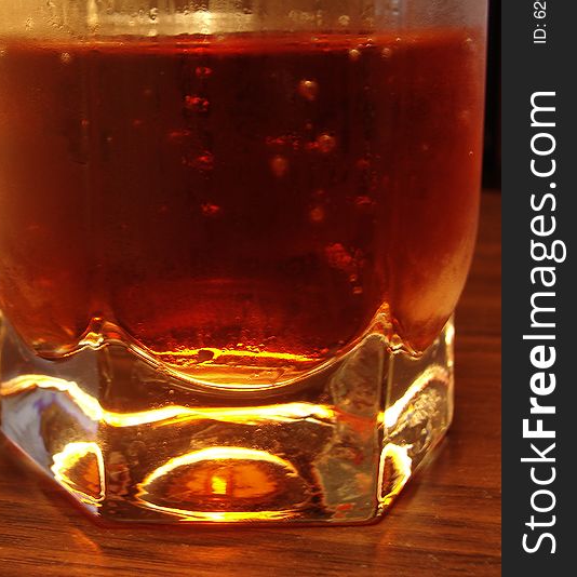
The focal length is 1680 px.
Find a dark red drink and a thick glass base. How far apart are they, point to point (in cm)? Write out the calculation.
Dark red drink: pixel (232, 193), depth ≈ 25.2 cm
Thick glass base: pixel (228, 433), depth ≈ 25.7 cm
Difference in the image plane ≈ 3.6 cm
Depth difference = 25.7 - 25.2 = 0.5 cm
Distance = √(difference in the image plane² + depth difference²) = √(3.6² + 0.5²) = 3.6 cm
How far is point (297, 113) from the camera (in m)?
0.251
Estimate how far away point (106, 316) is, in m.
0.262
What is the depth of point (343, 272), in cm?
25.6
